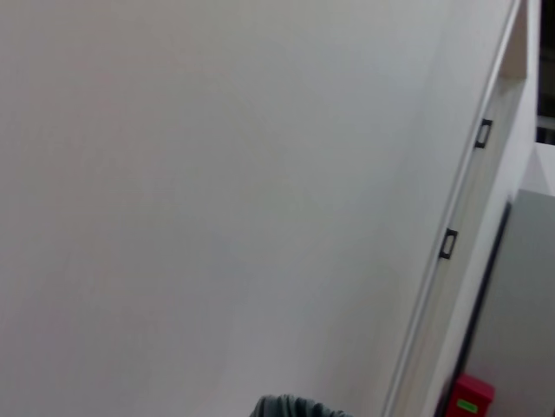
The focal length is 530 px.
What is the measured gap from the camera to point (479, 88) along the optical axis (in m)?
1.354

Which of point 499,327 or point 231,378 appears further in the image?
point 499,327

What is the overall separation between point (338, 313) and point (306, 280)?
0.196 meters

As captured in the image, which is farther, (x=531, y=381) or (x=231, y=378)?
(x=531, y=381)

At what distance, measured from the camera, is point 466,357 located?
9.026 feet

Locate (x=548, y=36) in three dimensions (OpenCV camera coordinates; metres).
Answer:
(2.028, -1.284, 3.904)

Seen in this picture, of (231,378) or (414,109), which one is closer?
(231,378)

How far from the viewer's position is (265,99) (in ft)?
1.555

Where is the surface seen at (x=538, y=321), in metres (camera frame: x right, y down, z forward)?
(1.334, 0.547, 2.663)

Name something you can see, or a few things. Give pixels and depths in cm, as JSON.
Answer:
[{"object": "pale wall", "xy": [217, 174], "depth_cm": 43.5}]

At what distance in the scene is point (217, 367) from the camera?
53.0 cm

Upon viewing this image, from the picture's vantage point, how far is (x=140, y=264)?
37.9 cm

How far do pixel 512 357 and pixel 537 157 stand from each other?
1.034 meters

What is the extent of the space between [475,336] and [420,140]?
2.060m

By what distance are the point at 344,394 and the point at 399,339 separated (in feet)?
1.396

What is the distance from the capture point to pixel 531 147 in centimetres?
272.6

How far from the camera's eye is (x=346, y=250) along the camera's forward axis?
801 millimetres

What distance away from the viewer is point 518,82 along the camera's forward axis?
1985 mm
